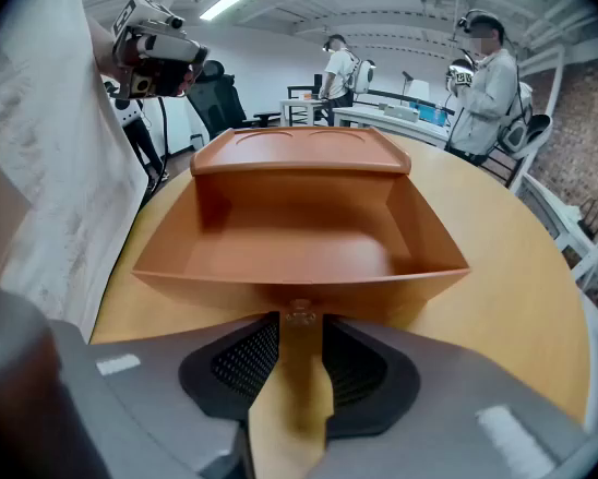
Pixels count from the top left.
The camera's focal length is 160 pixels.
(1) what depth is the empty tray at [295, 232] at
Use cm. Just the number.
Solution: 16.6
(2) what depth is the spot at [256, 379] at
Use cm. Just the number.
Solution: 7.6
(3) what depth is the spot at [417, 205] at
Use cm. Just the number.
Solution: 13.9
